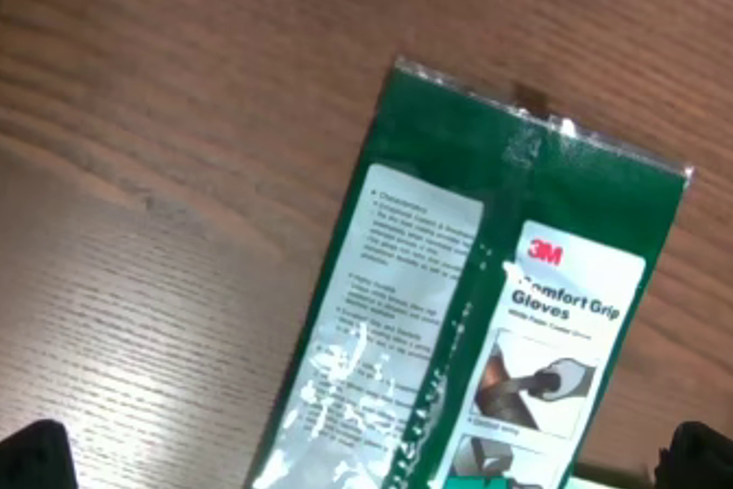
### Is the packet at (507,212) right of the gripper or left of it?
right

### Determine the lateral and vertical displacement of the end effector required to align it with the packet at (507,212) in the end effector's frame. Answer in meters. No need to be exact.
right by 0.06, then down by 0.06

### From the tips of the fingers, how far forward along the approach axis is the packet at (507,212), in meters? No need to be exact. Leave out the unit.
0.20

